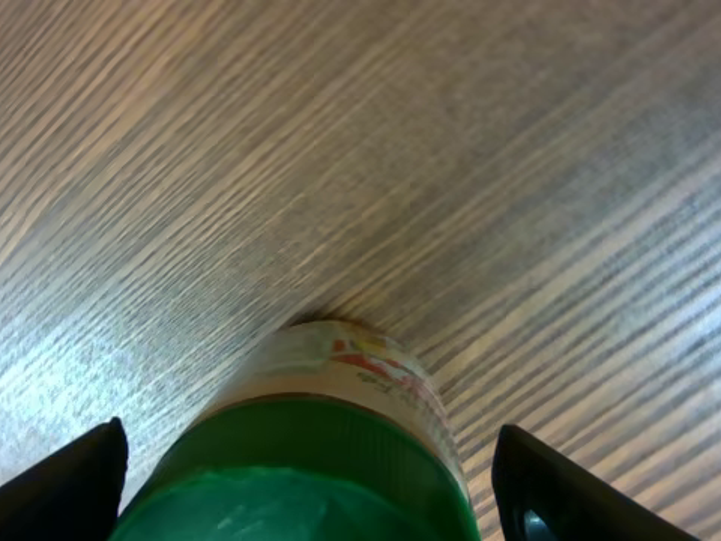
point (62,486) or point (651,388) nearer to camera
Point (62,486)
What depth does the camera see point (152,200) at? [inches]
About 5.8 inches
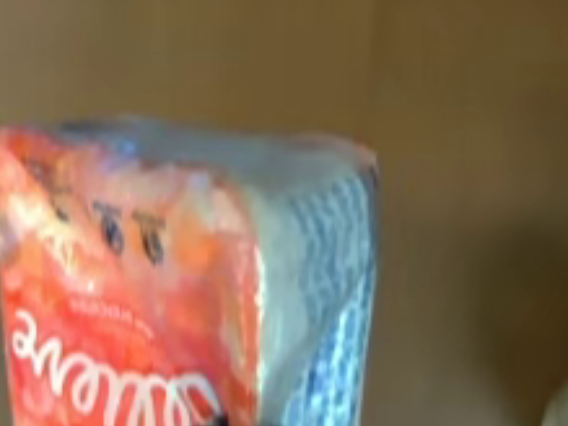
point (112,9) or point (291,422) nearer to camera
Point (291,422)
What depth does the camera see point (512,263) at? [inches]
About 13.9 inches
